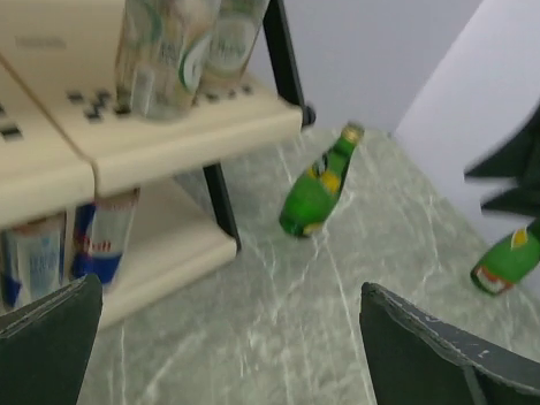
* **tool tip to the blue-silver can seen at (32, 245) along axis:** 0.13 metres
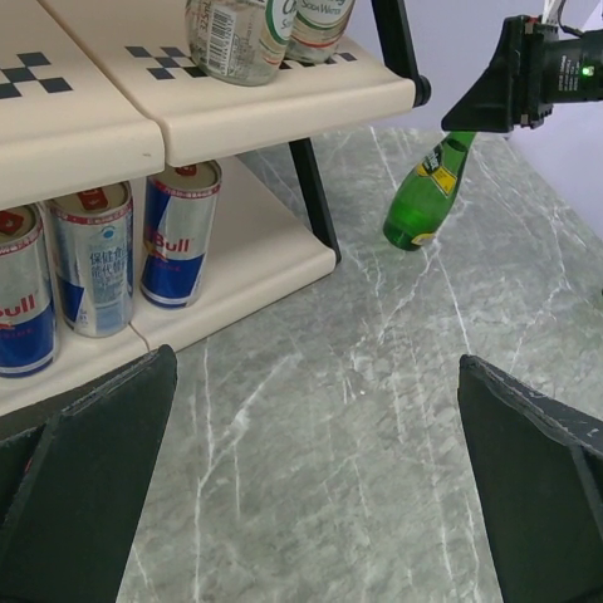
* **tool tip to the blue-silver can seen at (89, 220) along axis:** 0.15 metres
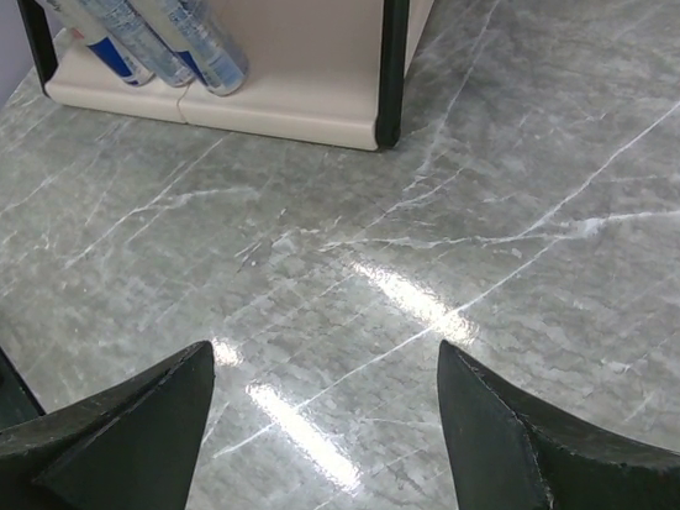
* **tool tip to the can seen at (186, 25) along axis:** 0.36 metres
